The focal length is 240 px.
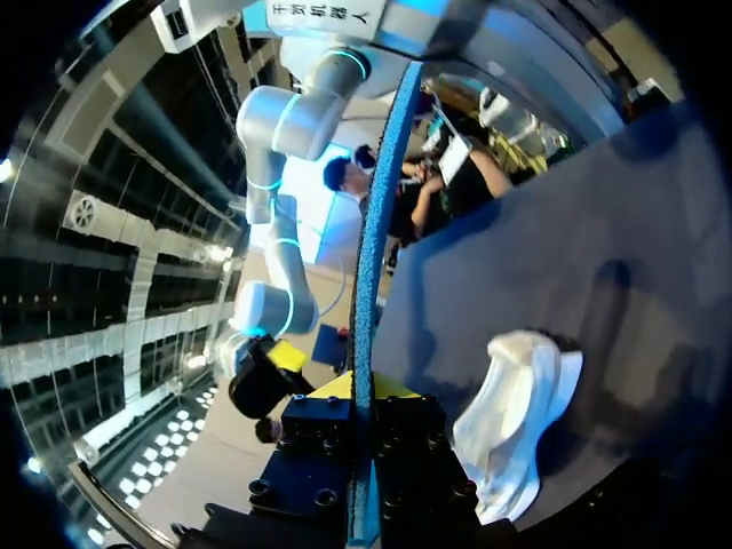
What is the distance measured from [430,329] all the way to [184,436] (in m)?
6.742

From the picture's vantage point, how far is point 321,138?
37.0cm

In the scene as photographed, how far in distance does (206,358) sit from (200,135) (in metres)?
5.998

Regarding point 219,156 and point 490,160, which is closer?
point 490,160

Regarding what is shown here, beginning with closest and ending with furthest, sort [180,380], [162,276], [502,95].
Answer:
[502,95]
[162,276]
[180,380]

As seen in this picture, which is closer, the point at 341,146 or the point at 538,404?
the point at 538,404

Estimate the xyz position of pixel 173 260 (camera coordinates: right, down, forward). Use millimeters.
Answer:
(-4257, -441, 4153)

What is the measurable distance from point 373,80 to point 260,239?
1884mm

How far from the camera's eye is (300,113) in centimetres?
33.4

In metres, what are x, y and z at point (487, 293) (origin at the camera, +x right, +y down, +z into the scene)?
(0.239, 0.026, 0.425)

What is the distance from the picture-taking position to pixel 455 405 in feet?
1.285

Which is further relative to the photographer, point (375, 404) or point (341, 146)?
point (341, 146)

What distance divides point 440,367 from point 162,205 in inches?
210.53

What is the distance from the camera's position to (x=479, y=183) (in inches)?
42.68

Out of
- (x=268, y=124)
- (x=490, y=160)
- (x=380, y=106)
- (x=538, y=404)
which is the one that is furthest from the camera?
(x=380, y=106)

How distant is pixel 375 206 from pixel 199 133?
18.326ft

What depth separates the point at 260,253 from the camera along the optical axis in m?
2.270

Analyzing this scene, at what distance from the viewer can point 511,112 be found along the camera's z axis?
97.8cm

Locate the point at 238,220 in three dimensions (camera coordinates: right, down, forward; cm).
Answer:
(-354.9, -169.0, 604.0)

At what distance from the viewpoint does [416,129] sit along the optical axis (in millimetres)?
2277

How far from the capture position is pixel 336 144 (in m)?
1.634

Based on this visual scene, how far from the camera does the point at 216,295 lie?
6164mm

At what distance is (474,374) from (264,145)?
569 mm
